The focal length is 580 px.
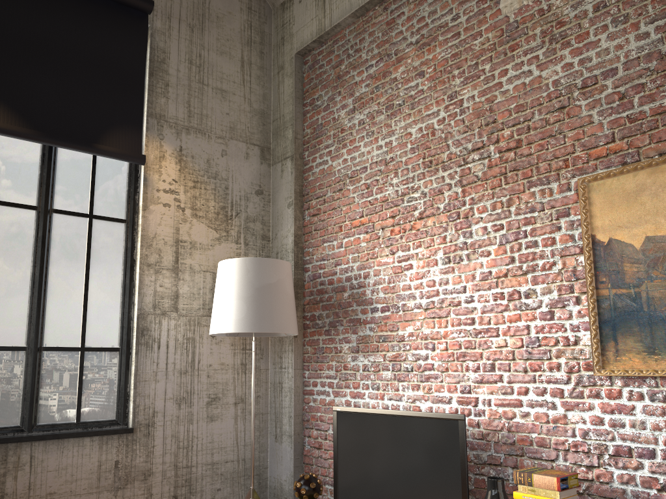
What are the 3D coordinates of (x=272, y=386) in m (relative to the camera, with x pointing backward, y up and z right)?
(-5.20, -1.07, -0.55)

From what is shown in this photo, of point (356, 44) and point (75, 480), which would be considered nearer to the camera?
point (75, 480)

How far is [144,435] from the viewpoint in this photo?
447 centimetres

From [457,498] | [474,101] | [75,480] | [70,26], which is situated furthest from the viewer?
[70,26]

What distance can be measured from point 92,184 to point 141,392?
1.69m

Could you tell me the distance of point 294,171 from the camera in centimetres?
527

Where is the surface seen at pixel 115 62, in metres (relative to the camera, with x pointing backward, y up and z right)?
(-4.70, 1.68, -1.77)

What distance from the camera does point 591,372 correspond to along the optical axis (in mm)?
3068

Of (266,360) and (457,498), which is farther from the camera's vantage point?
(266,360)

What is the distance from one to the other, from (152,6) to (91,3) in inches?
18.9

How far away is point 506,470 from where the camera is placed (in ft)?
11.2

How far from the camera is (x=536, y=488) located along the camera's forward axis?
2902 millimetres

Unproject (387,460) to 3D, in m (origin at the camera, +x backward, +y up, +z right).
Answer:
(-3.71, -1.24, 0.35)

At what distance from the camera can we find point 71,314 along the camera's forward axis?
4350 millimetres

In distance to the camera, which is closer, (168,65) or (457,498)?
(457,498)

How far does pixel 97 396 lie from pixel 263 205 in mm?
2216

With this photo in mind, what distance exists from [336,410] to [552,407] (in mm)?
1497

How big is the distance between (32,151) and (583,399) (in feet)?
13.5

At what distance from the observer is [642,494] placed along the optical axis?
2.81 metres

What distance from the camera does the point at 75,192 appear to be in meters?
4.49

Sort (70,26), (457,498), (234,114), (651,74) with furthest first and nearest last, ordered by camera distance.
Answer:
1. (234,114)
2. (70,26)
3. (457,498)
4. (651,74)

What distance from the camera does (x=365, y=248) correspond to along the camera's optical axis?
4.56 meters

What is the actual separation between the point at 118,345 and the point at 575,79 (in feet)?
12.2
